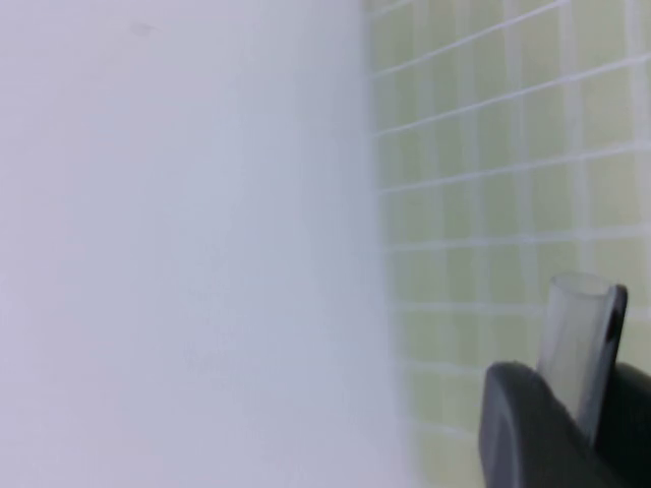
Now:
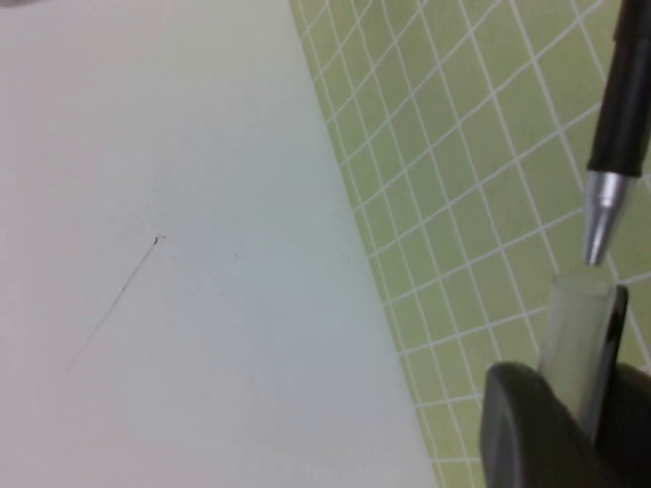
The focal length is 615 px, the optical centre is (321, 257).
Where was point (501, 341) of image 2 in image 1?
[591, 246]
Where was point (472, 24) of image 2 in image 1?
out of view
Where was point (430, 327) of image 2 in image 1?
[496, 219]
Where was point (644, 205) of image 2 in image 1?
out of view
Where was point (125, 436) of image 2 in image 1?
[143, 262]
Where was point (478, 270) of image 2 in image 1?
[590, 163]
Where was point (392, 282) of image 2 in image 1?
[460, 162]
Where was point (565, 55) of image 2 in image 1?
out of view
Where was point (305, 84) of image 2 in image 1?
out of view
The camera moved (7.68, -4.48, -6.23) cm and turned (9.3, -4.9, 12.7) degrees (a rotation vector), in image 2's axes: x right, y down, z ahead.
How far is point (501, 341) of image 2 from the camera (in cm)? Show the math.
Same point in image 1: (591, 246)
Lens distortion: small
Corrected for the turn = (591, 246) rotated by (-9.3, 4.9, -12.7) degrees = (658, 279)
Disparity in x = 658 - 501 = 157 px
Pixels from centre = 658 - 321 = 337 px
Depth = (focal length × move right - pixels from centre × move ahead) / disparity = (615 × 7.68 - 337 × (-6.23)) / 157 = (4723.2 - (-2099.51)) / 157 = 6822.71 / 157 = 43.5 cm
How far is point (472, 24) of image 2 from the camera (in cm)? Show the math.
Same point in image 1: out of view, so can't triangulate
Depth ≈ 40.1 cm
